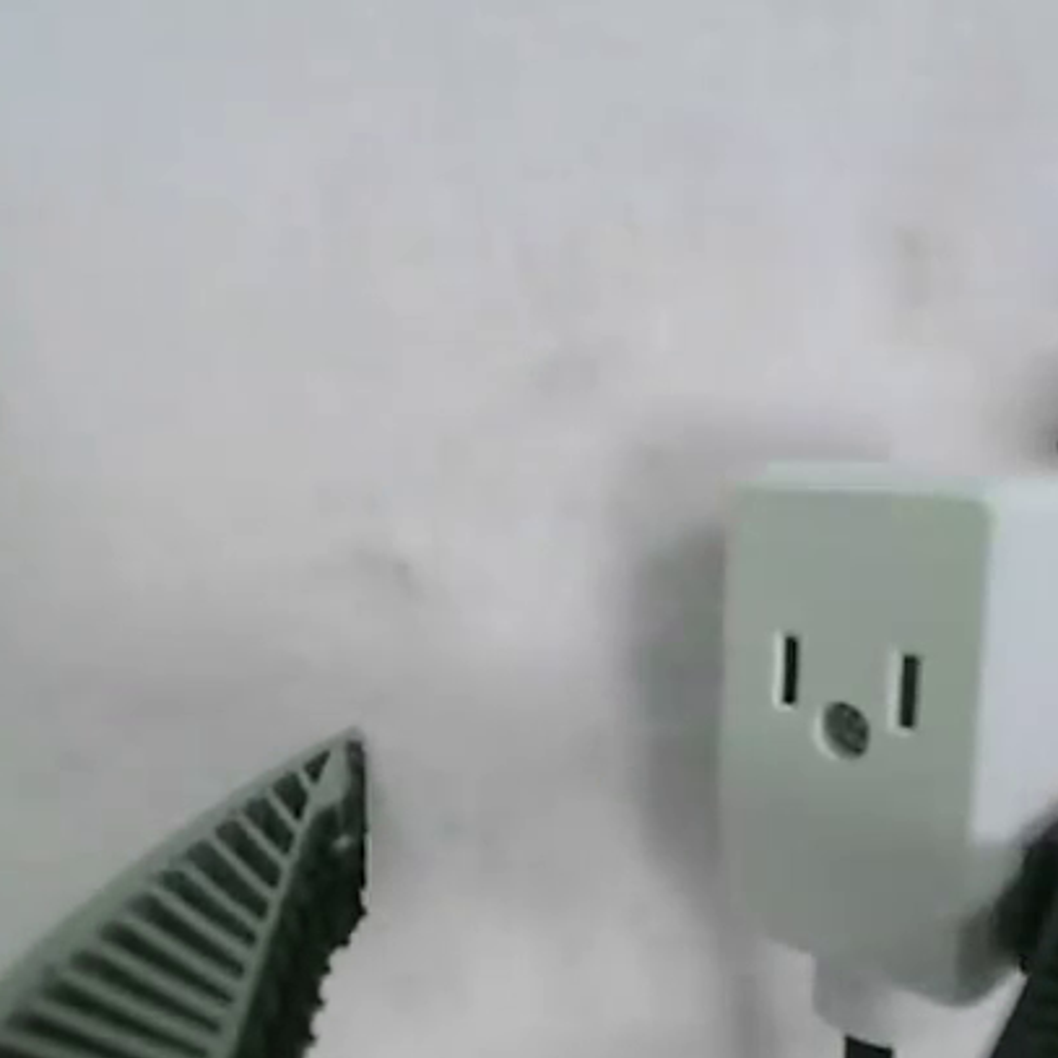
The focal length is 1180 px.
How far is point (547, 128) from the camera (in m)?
0.12
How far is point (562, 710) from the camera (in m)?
0.13
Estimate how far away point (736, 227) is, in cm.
12.0
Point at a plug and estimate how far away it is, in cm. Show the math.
Position in the image: (905, 612)
Edges: (896, 1031), (914, 475)
Size in the image = √((914 - 896)² + (1031 - 475)²) = 556 px
Real size ≈ 5.4 cm
Distance = focal length × real size / size in the image = 1180 × 5.4 / 556 = 11.5 cm
